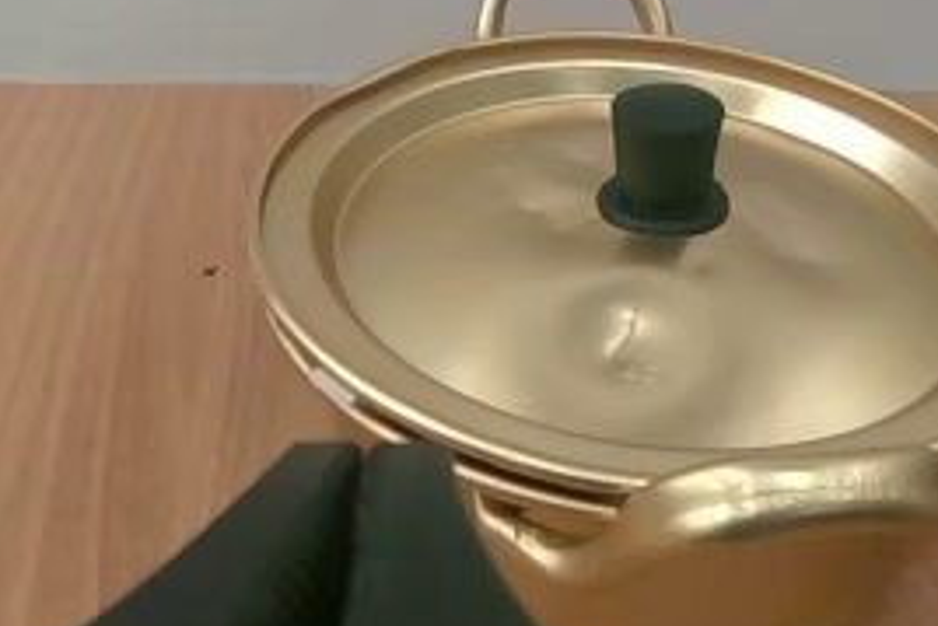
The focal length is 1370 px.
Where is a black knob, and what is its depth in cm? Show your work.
Pixel: (663, 166)
Edge pixels: (663, 82), (663, 236)
Apparent span = 236 - 82 = 154 px
Physical span: about 3.1 cm
Distance from the camera = focal length * physical span / apparent span = 1370 * 3.1 / 154 = 27.6 cm
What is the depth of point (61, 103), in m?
0.479
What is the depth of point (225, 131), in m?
0.467
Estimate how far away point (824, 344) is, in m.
0.257
